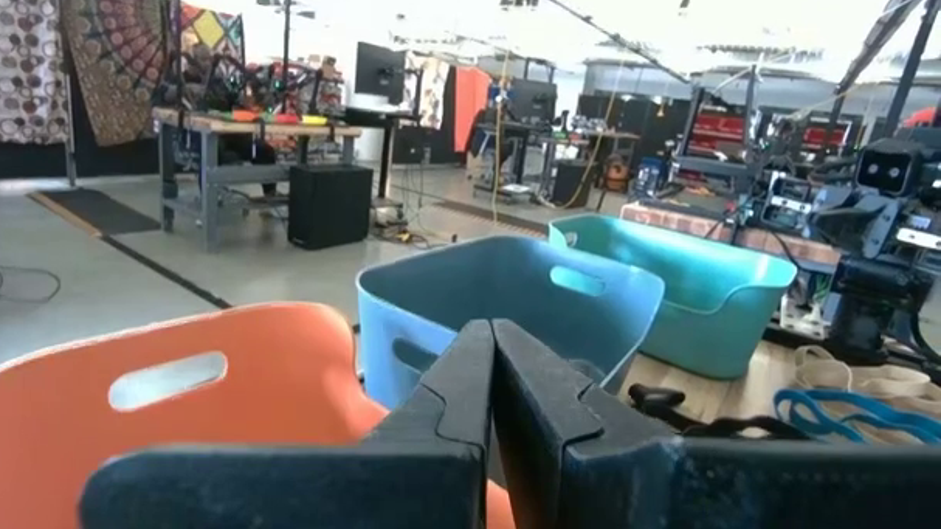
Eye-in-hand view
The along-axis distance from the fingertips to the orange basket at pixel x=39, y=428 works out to 3.4 inches.
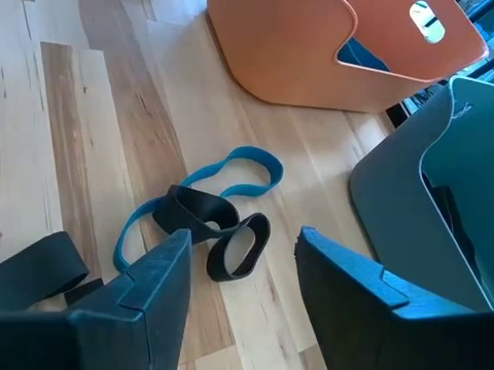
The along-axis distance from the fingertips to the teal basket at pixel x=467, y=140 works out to 9.9 inches.
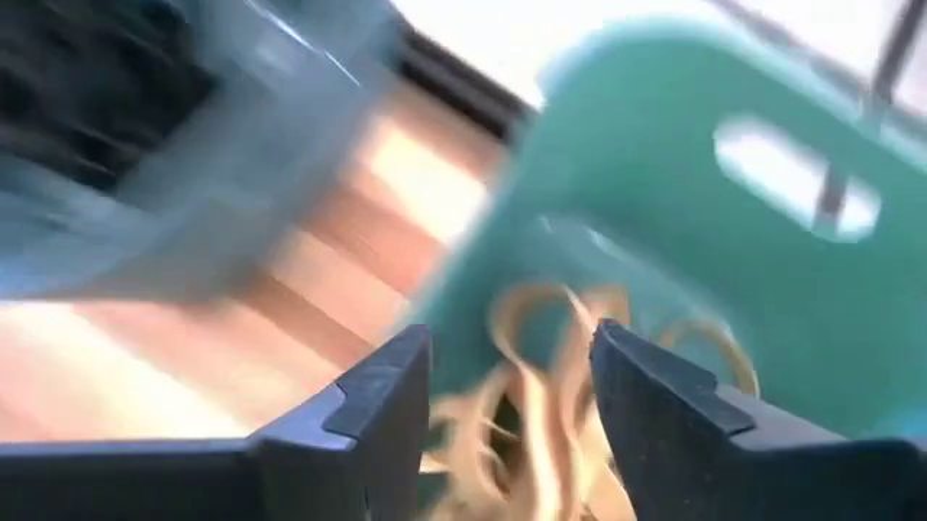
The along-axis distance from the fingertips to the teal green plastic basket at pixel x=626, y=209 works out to 4.7 inches.
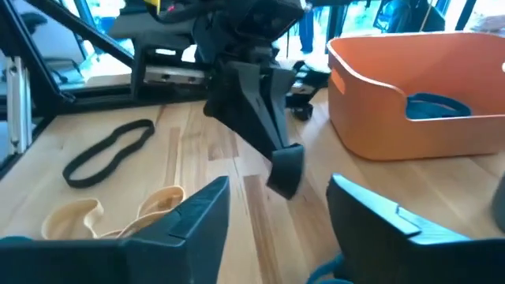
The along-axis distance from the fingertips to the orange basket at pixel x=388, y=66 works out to 14.1 inches.
